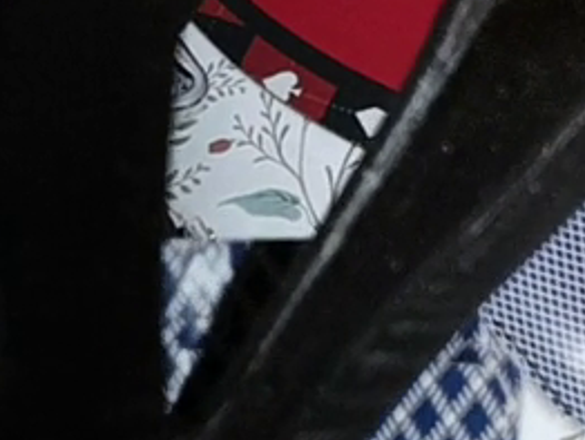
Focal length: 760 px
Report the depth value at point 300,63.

The distance from the camera to point 300,63 is 30.7 cm.

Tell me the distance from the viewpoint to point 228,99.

The camera sees point 228,99 at a depth of 30.7 cm.

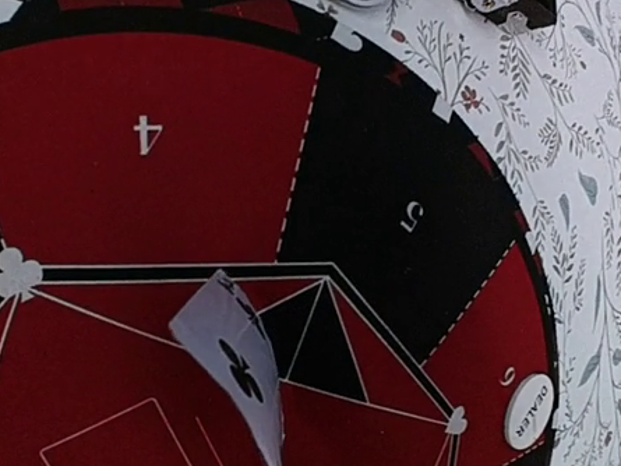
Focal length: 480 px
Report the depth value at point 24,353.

The distance from the camera to point 24,353 is 12.7 cm.

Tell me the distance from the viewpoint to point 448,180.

The camera sees point 448,180 at a depth of 21.3 cm.

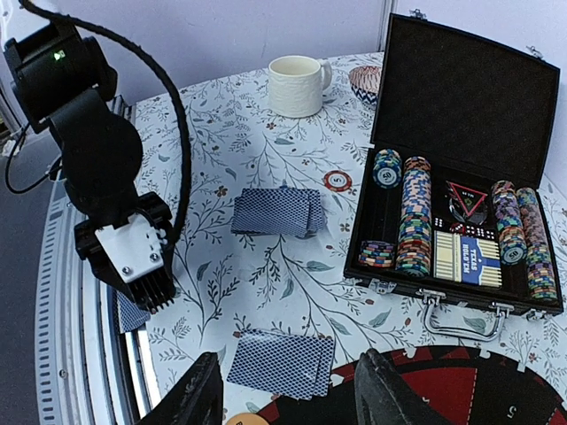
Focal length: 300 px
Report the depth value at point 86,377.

The distance from the camera to point 86,377 is 26.2 cm.

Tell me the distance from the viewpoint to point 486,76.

The camera sees point 486,76 at a depth of 34.9 cm.

